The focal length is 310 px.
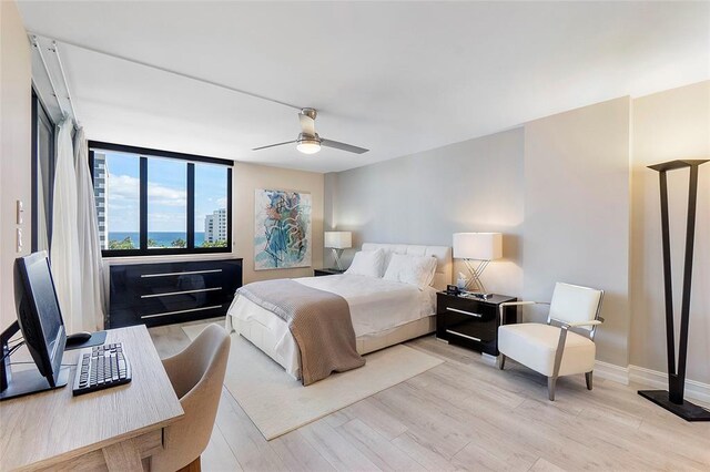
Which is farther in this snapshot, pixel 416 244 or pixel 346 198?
pixel 346 198

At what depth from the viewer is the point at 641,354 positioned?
9.23ft

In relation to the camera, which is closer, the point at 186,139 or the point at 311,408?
the point at 311,408

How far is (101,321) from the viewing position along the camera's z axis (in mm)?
3873

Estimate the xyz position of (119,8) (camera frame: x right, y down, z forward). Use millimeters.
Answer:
(-1292, -1250, 1681)

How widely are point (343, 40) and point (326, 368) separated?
8.75 ft

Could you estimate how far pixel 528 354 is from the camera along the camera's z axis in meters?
2.68

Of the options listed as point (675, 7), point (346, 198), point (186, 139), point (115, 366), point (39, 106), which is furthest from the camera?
point (346, 198)

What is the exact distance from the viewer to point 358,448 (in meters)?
1.96

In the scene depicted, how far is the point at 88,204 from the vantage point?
3.55 m

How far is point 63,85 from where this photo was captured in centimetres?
256

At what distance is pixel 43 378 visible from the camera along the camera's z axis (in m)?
1.21

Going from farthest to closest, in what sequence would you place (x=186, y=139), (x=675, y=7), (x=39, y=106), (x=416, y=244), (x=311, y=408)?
1. (x=416, y=244)
2. (x=186, y=139)
3. (x=39, y=106)
4. (x=311, y=408)
5. (x=675, y=7)

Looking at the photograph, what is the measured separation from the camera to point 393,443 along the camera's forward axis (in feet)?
6.59

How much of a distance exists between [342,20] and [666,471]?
3206 mm

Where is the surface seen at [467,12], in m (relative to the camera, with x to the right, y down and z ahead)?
(0.62, -1.24, 1.70)

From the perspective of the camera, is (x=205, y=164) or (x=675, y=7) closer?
(x=675, y=7)

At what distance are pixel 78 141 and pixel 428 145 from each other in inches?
168

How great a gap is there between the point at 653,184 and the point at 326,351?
3.37m

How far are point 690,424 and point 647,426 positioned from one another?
32cm

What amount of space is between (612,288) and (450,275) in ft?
5.89

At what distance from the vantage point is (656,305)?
108 inches

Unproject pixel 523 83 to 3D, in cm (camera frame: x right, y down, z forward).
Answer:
(138, -125, 252)
